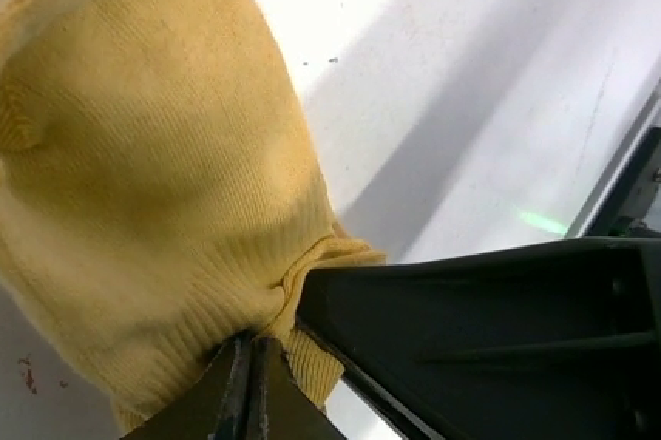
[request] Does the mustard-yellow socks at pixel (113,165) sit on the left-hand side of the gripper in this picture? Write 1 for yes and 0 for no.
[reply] 1
